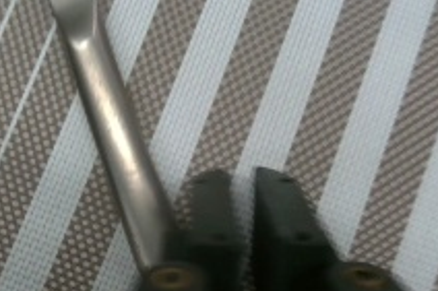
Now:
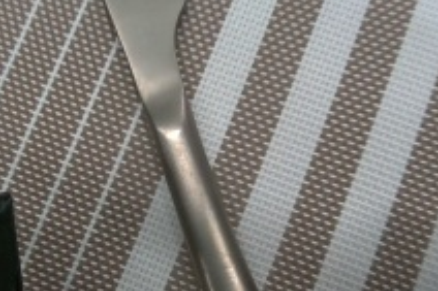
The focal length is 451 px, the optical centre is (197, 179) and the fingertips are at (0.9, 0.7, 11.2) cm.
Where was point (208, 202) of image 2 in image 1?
[118, 112]
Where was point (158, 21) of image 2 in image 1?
out of view
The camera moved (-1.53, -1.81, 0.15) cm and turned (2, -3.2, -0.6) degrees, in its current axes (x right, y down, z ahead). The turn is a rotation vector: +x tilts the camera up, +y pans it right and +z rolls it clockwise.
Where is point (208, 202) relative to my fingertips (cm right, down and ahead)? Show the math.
Same point in image 1: (118, 112)
Lens distortion: small
With the camera's turn undone = (118, 112) rotated by (-2, 3.2, 0.6) degrees = (145, 128)
Parallax in y = 128 - 202 = -74 px
Pixels from centre = 128 - 179 = -51 px
Depth = (focal length * move down - pixels from centre * move ahead) / parallax = (451 * (-1.81) - (-51) * 0.15) / (-74) = (-816.31 - (-7.65)) / (-74) = -808.66 / (-74) = 10.9 cm
Right of the camera = (x - centre x) * depth / focal length = (208 - 197) * 10.9 / 451 = 0.3 cm
Down from the camera = (y - centre y) * depth / focal length = (202 - 179) * 10.9 / 451 = 0.6 cm
Offset = (right, down, depth) - fingertips = (0.3, 0.6, 10.9) - (0.9, 0.7, 11.2) = (-0.6, -0.1, -0.3) cm
Would closing now pinch that exact spot? yes
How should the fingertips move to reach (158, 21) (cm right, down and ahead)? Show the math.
Same point in image 1: out of view, so can't triangulate
Depth by eye ≈ 11.8 cm
Right of the camera = (x - centre x) * depth / focal length = (158 - 197) * 11.8 / 451 = -1.0 cm
Down from the camera = (y - centre y) * depth / focal length = (21 - 179) * 11.8 / 451 = -4.1 cm
Offset = (right, down, depth) - fingertips = (-1.0, -4.1, 11.8) - (0.9, 0.7, 11.2) = (-1.9, -4.8, 0.6) cm
Would closing now pinch that exact spot? no
